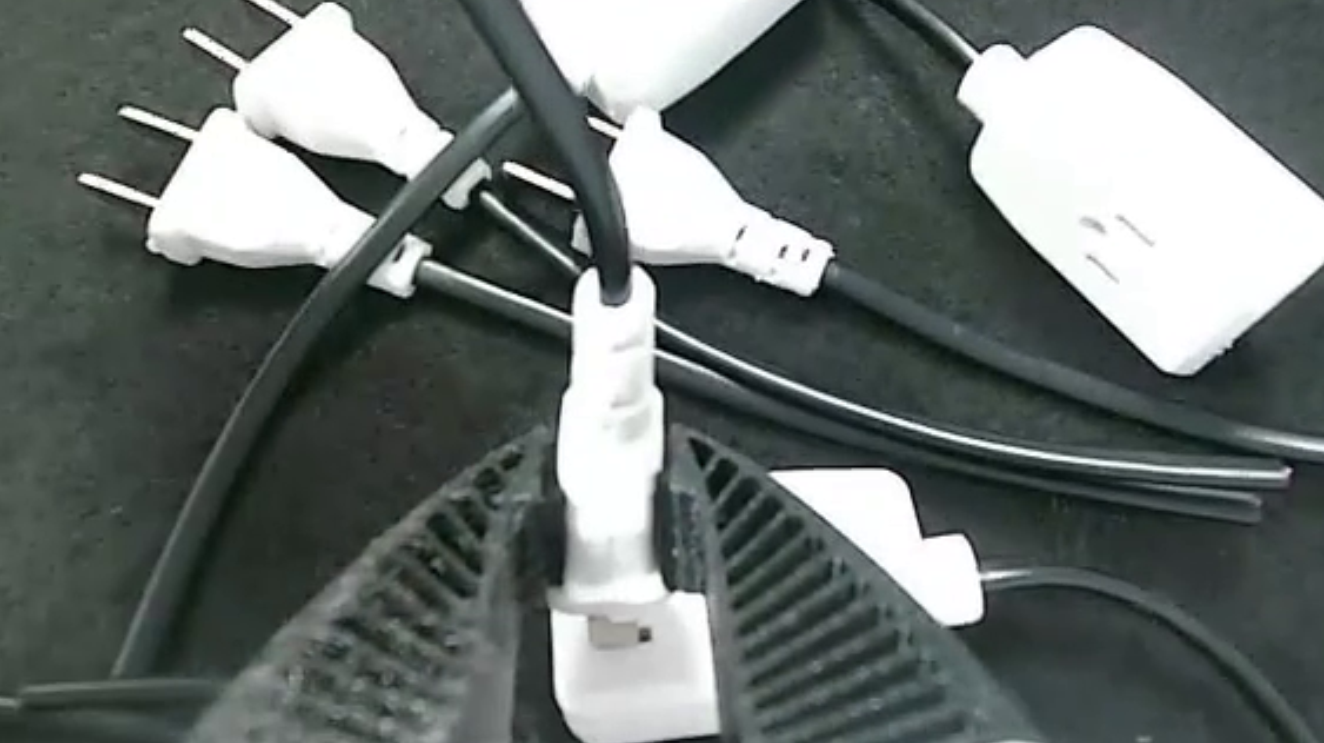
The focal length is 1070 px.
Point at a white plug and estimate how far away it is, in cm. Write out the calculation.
Location: (1137, 189)
Edges: (994, 48), (1268, 309)
Apparent size = √((1268 − 994)² + (309 − 48)²) = 378 px
True size ≈ 5.5 cm
Depth = focal length × true size ÷ apparent size = 1070 × 5.5 ÷ 378 = 15.6 cm
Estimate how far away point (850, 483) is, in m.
0.145
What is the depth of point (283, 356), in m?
0.160
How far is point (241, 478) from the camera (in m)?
0.157
